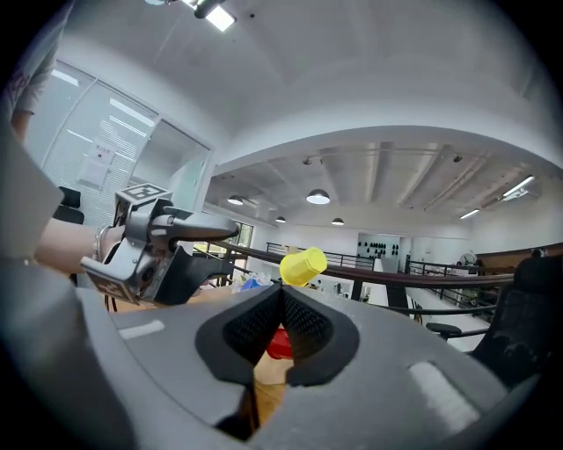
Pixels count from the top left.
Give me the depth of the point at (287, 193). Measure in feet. 20.4ft
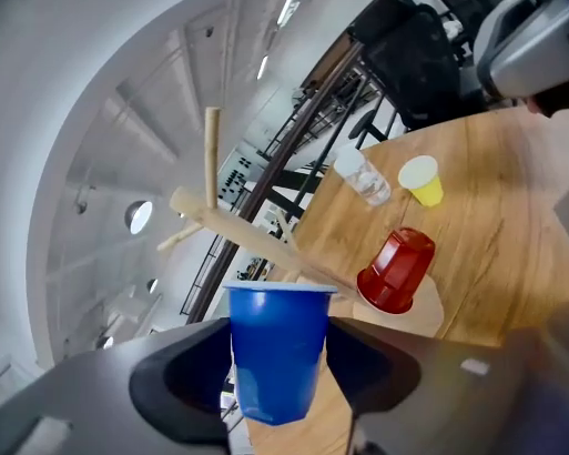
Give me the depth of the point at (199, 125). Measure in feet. 16.8ft
